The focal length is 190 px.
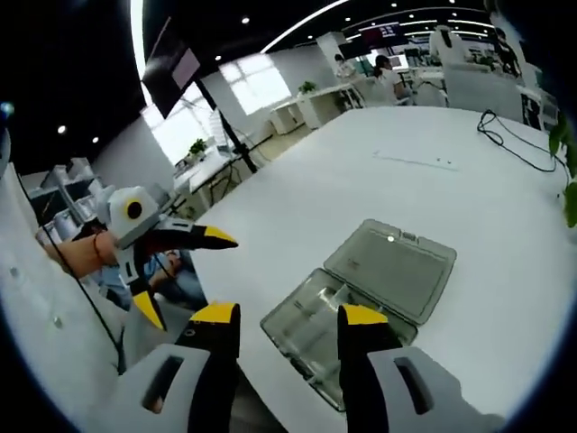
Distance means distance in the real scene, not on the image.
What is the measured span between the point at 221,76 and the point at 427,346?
5.755 m

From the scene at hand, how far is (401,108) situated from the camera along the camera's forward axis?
73.9 centimetres

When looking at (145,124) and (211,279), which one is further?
(145,124)

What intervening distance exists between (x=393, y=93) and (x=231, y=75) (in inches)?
173.56

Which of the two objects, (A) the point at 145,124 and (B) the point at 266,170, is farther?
(A) the point at 145,124

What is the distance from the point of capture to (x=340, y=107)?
363.0 centimetres

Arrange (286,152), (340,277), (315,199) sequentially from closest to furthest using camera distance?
(340,277) → (315,199) → (286,152)

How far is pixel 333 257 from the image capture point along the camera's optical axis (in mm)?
268

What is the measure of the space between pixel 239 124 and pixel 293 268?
5.053 meters

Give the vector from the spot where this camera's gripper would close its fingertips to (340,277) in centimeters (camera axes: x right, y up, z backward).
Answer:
(6.3, -1.2, -11.0)

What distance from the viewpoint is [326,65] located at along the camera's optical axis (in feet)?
15.560

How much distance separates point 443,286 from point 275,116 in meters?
4.920

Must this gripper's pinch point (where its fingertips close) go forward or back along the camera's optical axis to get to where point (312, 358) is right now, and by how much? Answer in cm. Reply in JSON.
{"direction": "forward", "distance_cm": 7.5}

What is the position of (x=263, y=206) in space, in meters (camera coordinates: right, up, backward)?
(-0.075, 0.044, -0.559)

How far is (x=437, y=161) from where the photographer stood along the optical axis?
0.354 m

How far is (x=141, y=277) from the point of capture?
160 mm

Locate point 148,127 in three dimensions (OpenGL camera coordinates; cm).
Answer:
(-350.2, 232.7, -337.0)

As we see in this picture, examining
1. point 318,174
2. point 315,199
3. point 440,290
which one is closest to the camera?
point 440,290

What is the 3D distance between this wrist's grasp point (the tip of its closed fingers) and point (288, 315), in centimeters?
14.1

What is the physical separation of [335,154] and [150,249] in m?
0.597

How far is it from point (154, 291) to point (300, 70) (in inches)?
251.08

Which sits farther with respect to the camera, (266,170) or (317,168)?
(266,170)

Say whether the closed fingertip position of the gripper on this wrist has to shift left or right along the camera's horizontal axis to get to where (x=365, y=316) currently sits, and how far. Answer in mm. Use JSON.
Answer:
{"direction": "right", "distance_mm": 36}

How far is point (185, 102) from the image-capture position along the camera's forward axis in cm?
361.2

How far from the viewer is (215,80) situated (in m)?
3.764

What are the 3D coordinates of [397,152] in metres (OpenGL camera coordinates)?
(0.314, 0.200, -0.464)

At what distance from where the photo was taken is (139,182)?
3.625 meters
